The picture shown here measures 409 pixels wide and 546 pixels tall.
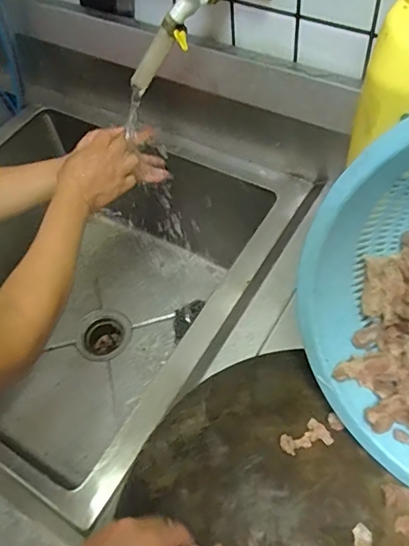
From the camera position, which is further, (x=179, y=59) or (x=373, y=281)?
(x=179, y=59)

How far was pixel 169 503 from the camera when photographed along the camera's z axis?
481 mm

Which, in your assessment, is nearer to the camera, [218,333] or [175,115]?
[218,333]

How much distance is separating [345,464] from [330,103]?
1.502 ft

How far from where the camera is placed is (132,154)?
681mm

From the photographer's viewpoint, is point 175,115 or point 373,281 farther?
point 175,115

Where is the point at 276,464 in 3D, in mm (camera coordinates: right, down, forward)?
(72, 190, 490)

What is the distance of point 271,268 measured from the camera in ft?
2.182

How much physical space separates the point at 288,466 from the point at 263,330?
17.5 cm

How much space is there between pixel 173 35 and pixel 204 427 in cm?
45.0

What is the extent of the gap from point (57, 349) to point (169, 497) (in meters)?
0.538

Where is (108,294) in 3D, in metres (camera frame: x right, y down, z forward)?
(-0.198, 0.044, 1.020)

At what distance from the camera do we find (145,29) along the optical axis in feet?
2.626

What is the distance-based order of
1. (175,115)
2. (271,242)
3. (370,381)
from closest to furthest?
(370,381)
(271,242)
(175,115)

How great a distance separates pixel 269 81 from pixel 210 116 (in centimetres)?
11.6

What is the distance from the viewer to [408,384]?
0.485 m

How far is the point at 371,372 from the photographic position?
0.494 m

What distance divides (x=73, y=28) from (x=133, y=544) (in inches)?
30.72

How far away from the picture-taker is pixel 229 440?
1.671 feet

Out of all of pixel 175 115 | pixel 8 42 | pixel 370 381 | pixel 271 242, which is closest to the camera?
pixel 370 381

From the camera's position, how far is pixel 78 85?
946 mm

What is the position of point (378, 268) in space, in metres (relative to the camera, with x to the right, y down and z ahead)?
(0.173, -0.005, 0.492)

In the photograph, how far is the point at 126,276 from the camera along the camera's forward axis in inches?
40.44
